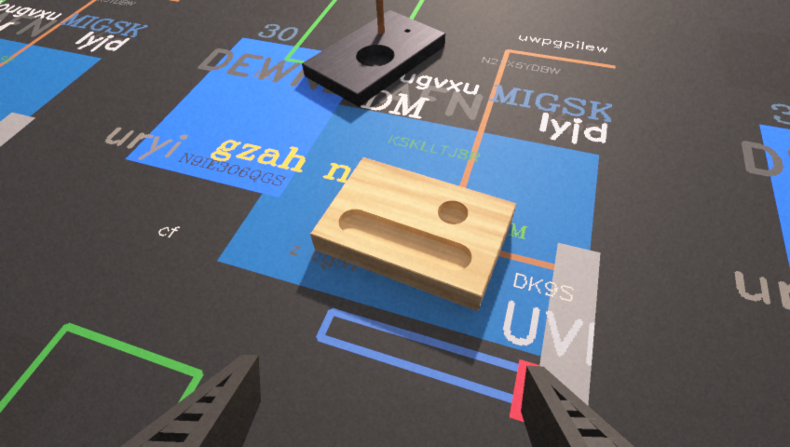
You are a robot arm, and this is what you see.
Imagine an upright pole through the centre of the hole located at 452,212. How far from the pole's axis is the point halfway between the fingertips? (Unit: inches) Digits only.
4.5
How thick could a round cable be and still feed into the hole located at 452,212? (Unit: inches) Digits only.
0.6
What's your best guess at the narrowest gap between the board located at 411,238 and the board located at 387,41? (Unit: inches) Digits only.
2.5
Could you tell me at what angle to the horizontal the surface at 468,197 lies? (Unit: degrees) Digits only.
0
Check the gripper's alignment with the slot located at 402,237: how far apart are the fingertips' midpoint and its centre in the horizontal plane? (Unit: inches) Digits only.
3.8
